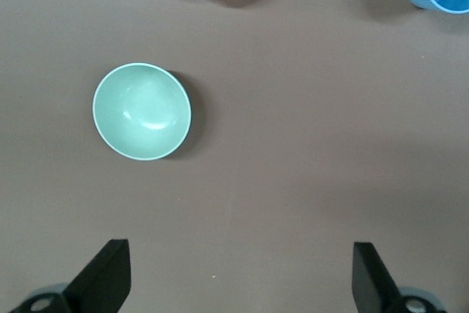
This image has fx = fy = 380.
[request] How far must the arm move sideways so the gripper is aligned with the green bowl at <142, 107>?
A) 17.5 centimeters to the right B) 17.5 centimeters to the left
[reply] B
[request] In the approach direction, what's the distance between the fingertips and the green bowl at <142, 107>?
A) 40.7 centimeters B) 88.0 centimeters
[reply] A
